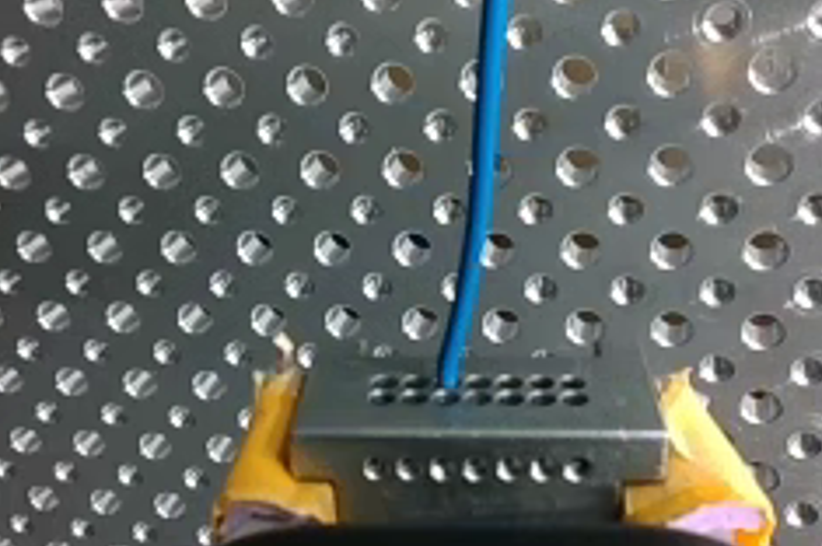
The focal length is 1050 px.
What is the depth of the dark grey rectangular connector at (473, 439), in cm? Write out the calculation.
True span ~ 4.0 cm
Edges: (295, 439), (666, 439)
Span in pixels = 666 - 295 = 371 px
Distance = focal length * true span / span in pixels = 1050 * 4.0 / 371 = 11.3 cm
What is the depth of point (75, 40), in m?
0.243
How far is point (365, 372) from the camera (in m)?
0.126
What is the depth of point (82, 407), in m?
0.291
